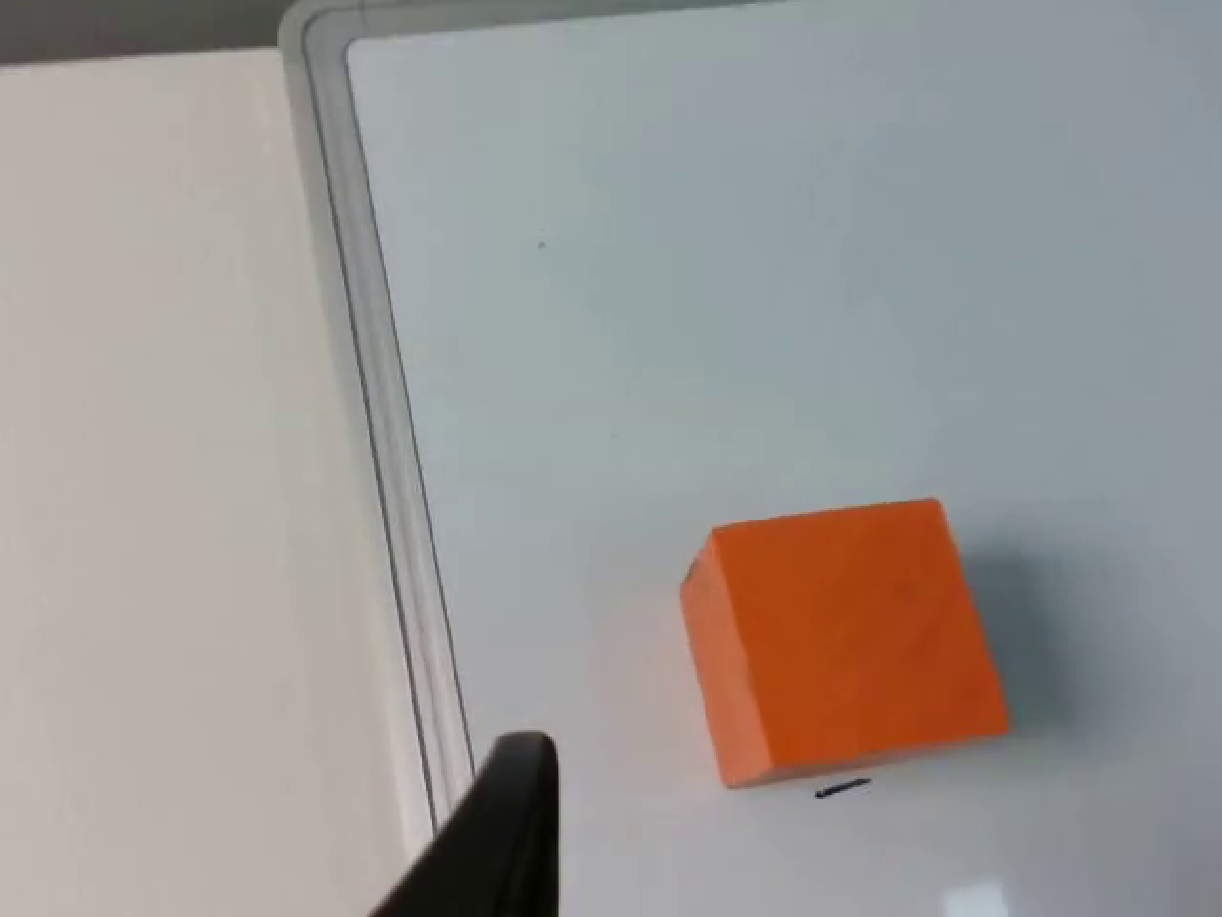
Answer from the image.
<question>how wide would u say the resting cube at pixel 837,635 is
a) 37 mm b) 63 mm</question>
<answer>b</answer>
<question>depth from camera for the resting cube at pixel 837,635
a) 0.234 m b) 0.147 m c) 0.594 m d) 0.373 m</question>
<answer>a</answer>
